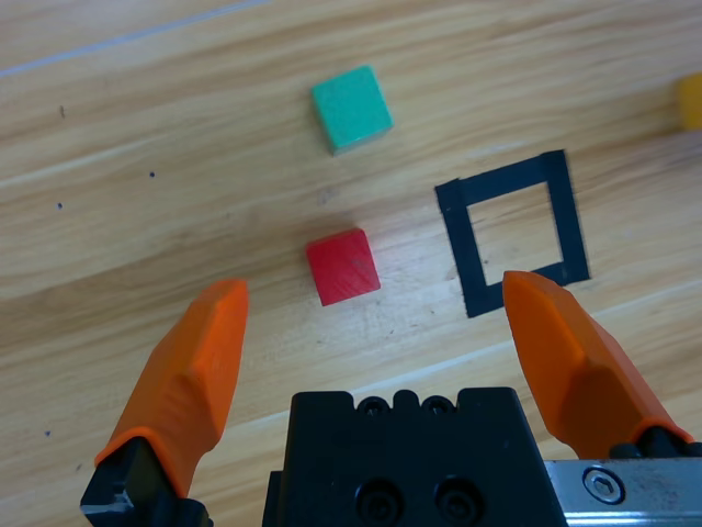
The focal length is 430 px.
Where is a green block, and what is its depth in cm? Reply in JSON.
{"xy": [351, 108], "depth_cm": 26.4}
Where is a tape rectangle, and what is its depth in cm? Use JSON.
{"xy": [512, 231], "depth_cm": 32.3}
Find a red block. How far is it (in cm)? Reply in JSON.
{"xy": [342, 267], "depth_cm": 27.5}
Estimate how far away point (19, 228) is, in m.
0.29
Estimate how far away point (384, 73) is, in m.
0.30
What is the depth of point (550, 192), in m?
0.32
